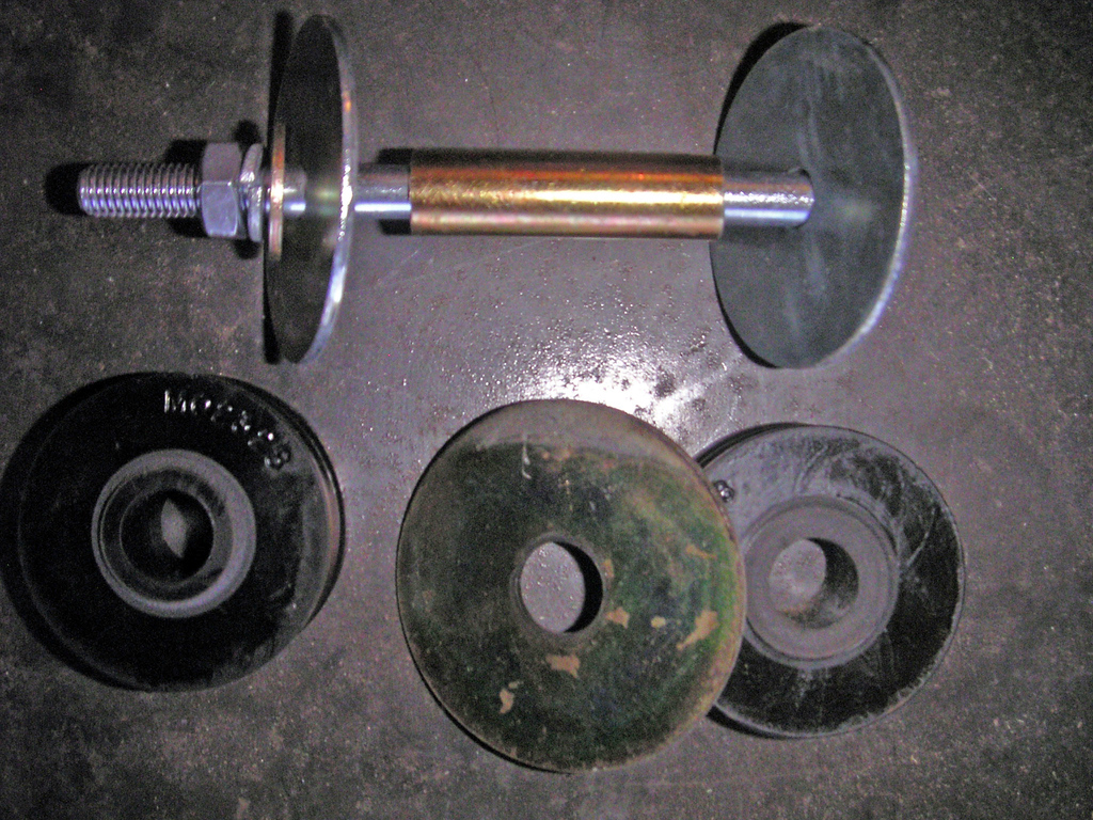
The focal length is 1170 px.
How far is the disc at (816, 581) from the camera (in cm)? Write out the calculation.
Opposite edges: (827, 426), (827, 734)
Real size ≈ 7.5 cm
Size in pixels = 734 - 426 = 308 px
Depth = focal length * real size / size in pixels = 1170 * 7.5 / 308 = 28.5 cm
